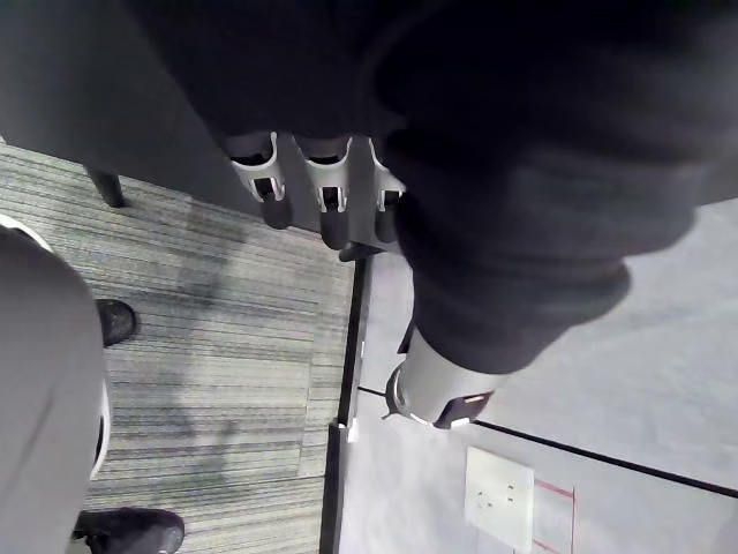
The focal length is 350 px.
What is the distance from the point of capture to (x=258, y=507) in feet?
2.068

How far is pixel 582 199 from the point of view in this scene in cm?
5.4

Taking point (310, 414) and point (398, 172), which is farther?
point (310, 414)

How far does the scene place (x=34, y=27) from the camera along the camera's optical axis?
0.171 m

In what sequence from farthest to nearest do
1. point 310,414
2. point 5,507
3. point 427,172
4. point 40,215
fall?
point 310,414, point 40,215, point 5,507, point 427,172

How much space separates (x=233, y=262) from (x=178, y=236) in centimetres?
9.3

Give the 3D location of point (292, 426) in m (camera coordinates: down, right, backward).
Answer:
(0.253, -0.161, -0.661)

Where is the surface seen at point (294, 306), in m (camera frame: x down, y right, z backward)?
(0.030, -0.161, -0.674)

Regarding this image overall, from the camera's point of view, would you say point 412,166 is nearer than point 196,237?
Yes

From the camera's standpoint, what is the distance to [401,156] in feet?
0.220

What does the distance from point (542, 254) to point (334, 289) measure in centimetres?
66.0

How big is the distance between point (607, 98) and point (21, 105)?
352 mm

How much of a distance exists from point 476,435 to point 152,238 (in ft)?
1.835

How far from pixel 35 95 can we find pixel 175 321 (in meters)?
0.400

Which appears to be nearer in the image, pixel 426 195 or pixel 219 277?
pixel 426 195

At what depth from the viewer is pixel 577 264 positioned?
6.5 cm

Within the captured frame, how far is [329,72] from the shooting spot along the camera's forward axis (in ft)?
0.218

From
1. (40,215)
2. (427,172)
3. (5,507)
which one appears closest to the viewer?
(427,172)

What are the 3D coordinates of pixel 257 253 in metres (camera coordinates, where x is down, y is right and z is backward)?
(-0.069, -0.221, -0.645)

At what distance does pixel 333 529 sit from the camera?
68.4 centimetres

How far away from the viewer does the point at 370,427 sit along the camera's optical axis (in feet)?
2.237

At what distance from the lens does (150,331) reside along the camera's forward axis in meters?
0.552

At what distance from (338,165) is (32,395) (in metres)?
0.121
